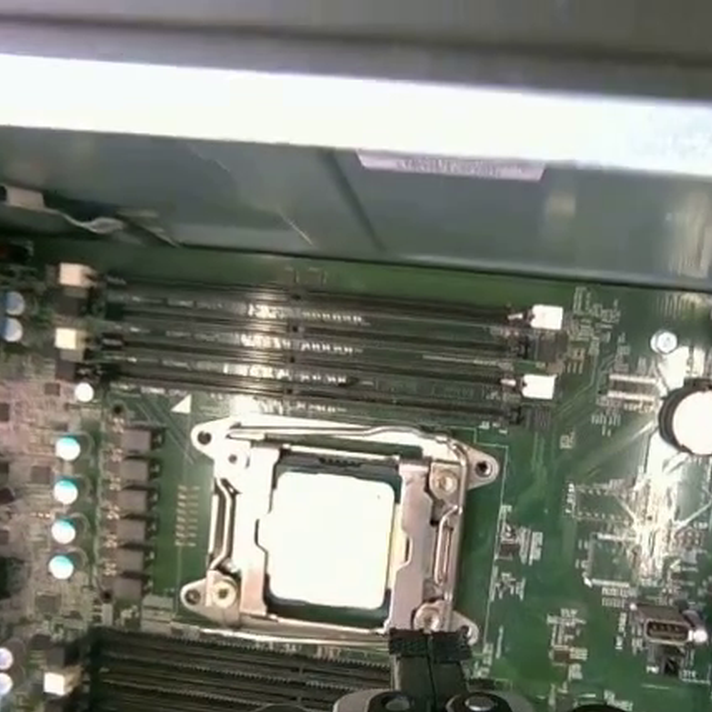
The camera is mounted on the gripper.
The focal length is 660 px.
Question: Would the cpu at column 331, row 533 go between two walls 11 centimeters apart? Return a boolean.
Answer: true

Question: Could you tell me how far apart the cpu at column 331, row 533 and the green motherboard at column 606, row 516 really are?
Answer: 9.1 centimeters

